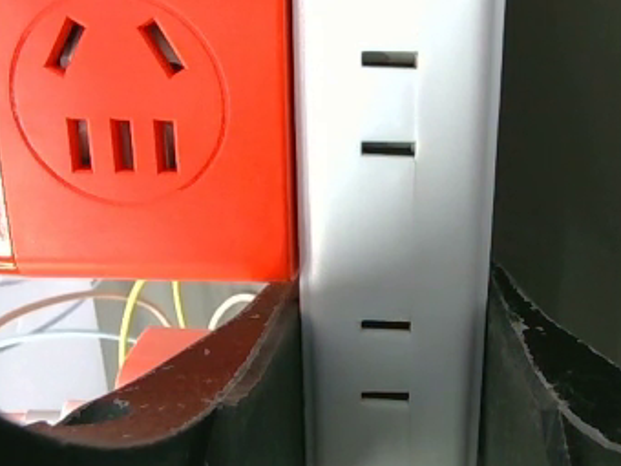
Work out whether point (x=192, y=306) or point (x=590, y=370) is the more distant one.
point (x=192, y=306)
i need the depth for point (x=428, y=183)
10cm
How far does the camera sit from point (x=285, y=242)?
11cm
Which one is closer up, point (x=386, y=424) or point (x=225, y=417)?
point (x=225, y=417)
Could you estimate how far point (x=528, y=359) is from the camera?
9cm
